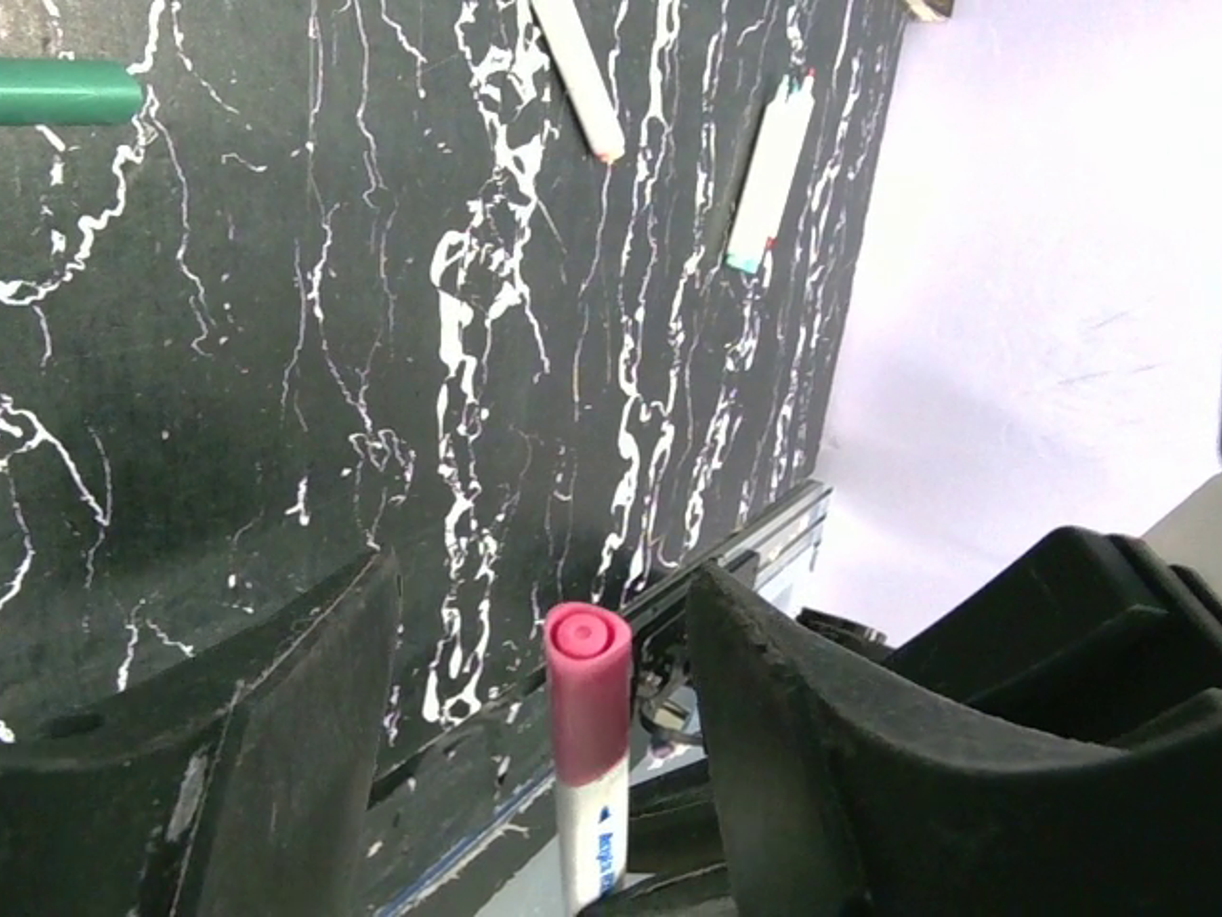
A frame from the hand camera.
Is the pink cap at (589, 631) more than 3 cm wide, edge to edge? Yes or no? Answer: no
